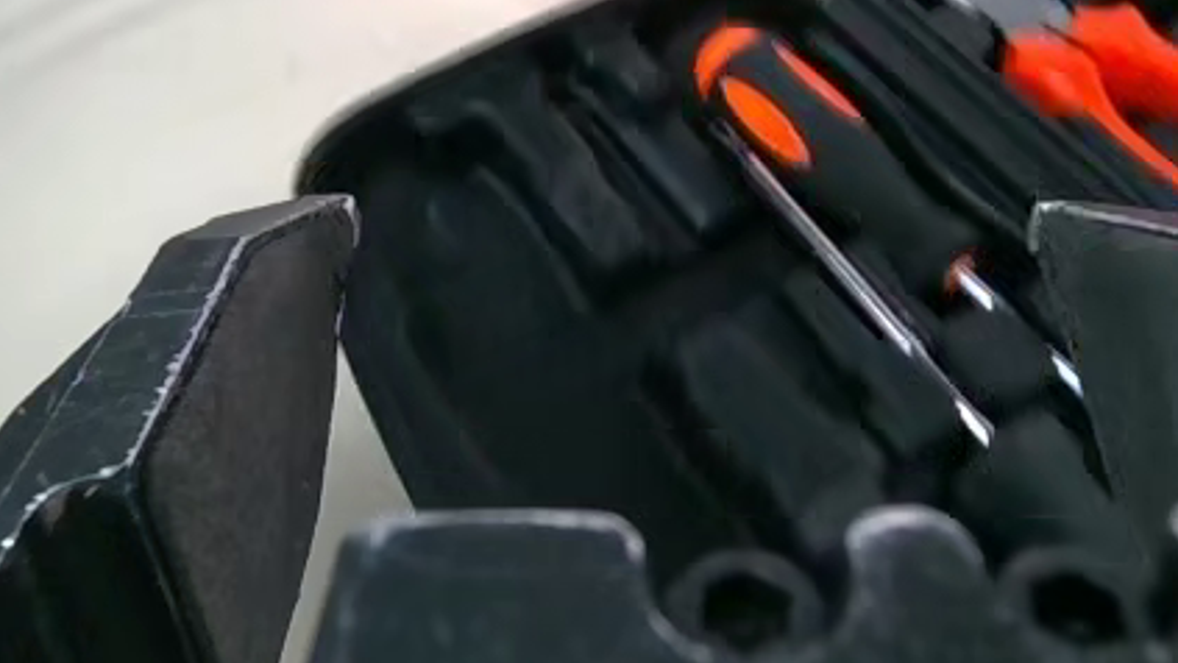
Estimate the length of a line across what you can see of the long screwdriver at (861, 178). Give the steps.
Actual size ≈ 2.1 cm
Endpoints: (826, 212), (890, 150)
Size in the image = √((890 - 826)² + (212 - 150)²) = 89 px
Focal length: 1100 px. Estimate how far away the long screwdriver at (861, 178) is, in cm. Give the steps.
Depth = focal length · actual size / size in the image = 1100 · 2.1 / 89 = 26.0 cm
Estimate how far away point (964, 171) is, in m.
0.246
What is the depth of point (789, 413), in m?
0.207
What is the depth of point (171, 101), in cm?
30.0
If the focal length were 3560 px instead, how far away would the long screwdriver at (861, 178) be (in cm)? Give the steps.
Depth = focal length · actual size / size in the image = 3560 · 2.1 / 89 = 84.0 cm
